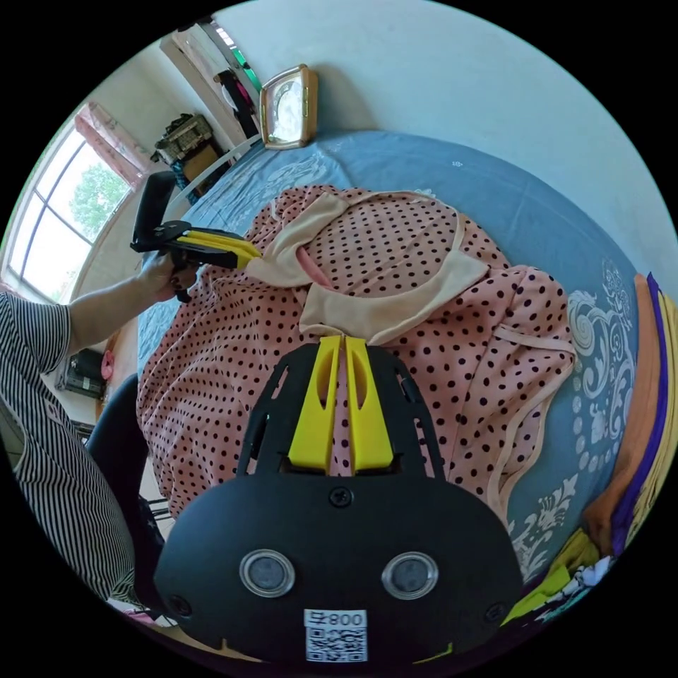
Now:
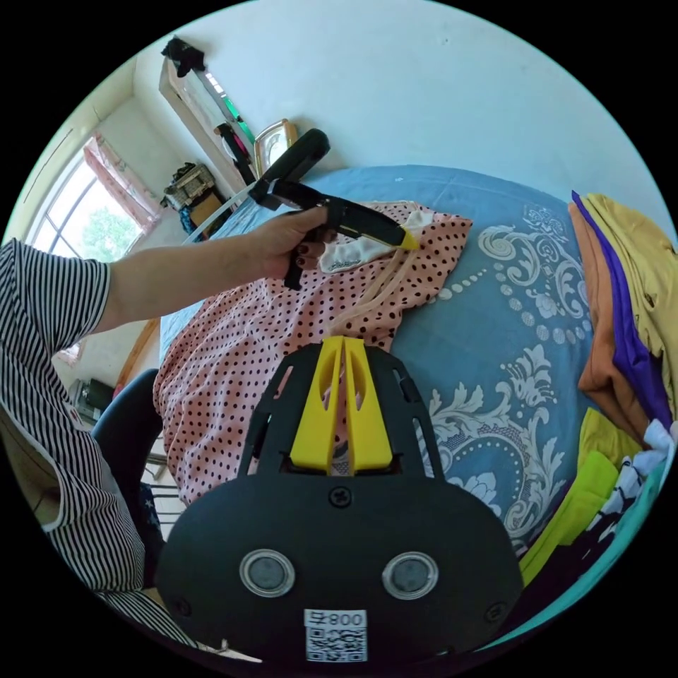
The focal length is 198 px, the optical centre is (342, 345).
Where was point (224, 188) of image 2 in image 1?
[223, 139]
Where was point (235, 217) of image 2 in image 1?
[230, 176]
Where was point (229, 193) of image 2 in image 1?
[228, 145]
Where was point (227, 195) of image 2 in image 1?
[225, 148]
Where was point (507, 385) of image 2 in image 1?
[536, 516]
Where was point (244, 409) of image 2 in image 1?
hidden
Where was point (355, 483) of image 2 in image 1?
on the gripper
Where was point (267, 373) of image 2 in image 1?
hidden
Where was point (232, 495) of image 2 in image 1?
on the gripper
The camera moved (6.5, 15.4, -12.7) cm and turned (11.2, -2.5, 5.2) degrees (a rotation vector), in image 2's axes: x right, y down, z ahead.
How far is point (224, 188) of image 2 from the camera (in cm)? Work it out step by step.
In image 1: (223, 139)
Lens distortion: too large to triangulate
Depth: about 179.6 cm
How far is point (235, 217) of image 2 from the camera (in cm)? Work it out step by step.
In image 1: (230, 176)
Lens distortion: too large to triangulate
Depth: about 102.1 cm
